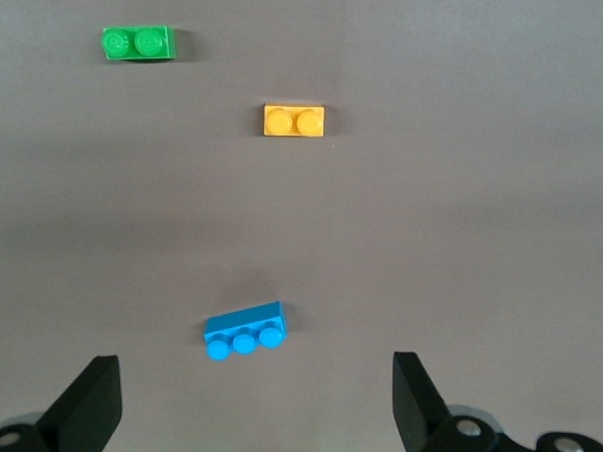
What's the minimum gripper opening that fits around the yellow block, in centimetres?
3.2 centimetres
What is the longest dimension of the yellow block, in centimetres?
6.3 centimetres
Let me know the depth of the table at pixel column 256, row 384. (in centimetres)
61.8 centimetres
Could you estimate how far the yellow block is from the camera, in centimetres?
50.1 centimetres
